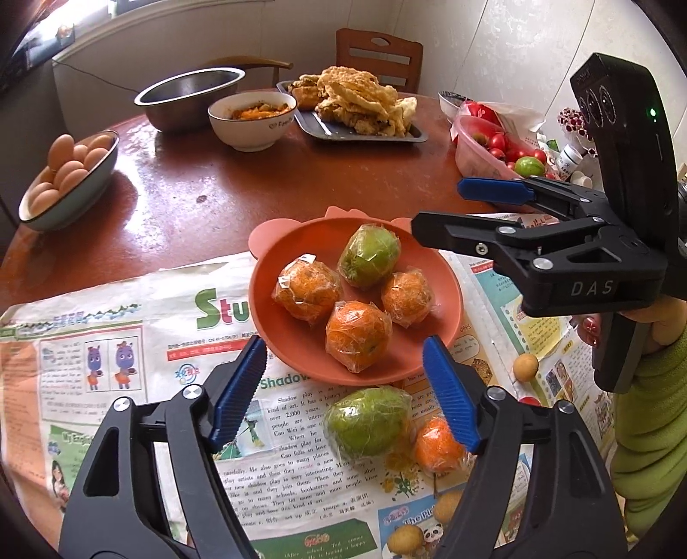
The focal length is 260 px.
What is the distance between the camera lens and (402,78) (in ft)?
3.026

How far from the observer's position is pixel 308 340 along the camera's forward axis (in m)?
0.172

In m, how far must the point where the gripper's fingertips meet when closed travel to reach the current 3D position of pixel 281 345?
0.045

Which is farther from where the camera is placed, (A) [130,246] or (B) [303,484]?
(A) [130,246]

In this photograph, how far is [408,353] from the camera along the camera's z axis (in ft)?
0.592

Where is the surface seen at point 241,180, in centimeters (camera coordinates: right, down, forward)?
(-11.3, -10.4, 26.5)

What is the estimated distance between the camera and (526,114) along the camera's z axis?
0.325 meters

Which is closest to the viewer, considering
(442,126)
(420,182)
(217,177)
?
(217,177)

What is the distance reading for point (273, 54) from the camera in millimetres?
785

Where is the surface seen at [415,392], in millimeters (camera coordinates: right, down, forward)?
(52, 84, 172)

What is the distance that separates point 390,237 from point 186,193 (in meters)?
0.219

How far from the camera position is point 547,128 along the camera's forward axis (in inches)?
22.32

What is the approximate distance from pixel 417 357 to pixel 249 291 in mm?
122

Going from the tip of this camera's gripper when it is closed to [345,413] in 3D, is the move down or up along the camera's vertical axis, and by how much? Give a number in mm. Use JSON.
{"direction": "down", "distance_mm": 38}

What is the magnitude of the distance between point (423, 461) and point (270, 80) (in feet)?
4.010

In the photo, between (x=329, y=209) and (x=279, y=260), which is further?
(x=329, y=209)

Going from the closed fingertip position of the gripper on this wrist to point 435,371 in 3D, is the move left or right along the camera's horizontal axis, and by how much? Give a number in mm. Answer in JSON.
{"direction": "right", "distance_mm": 38}

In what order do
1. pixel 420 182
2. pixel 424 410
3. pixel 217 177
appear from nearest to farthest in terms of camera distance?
pixel 424 410, pixel 217 177, pixel 420 182

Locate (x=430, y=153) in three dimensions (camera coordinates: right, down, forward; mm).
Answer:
(139, -194, 374)

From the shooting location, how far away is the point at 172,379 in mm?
144

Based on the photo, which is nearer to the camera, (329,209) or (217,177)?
(329,209)

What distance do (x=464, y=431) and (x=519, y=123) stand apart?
1.689ft

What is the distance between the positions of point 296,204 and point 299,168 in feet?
0.218

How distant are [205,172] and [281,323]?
217 mm

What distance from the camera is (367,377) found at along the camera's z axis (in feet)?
0.500

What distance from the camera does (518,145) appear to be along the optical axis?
0.362 m

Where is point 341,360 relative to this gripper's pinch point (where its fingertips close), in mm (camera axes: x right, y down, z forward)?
(-1, 17, 24)
